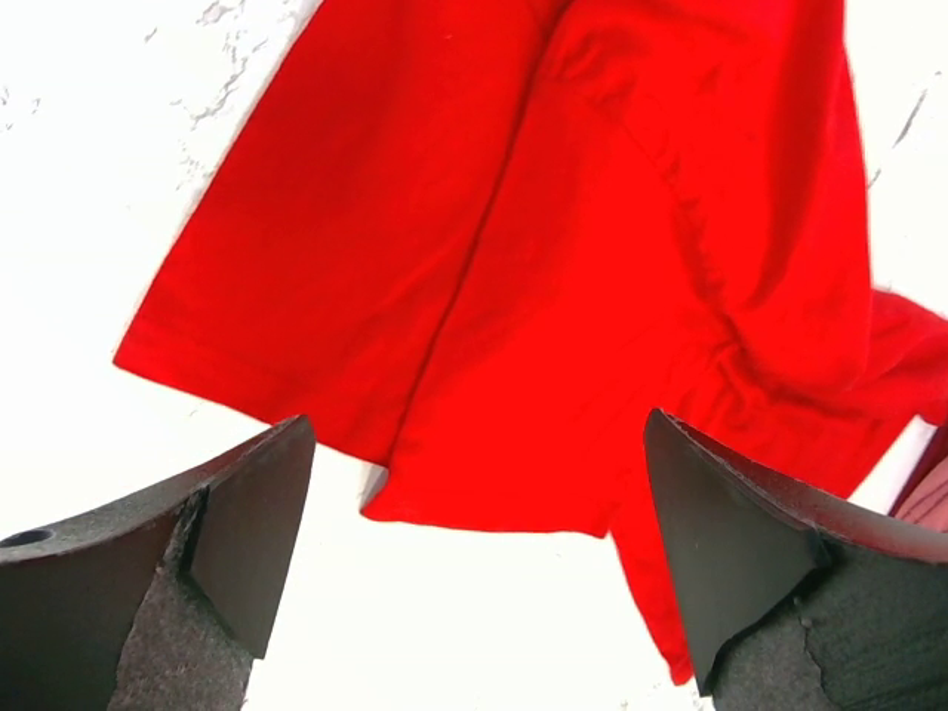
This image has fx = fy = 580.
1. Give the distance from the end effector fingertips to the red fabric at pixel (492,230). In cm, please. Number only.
13.5
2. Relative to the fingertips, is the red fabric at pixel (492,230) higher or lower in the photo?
higher
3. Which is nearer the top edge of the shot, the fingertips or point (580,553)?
the fingertips
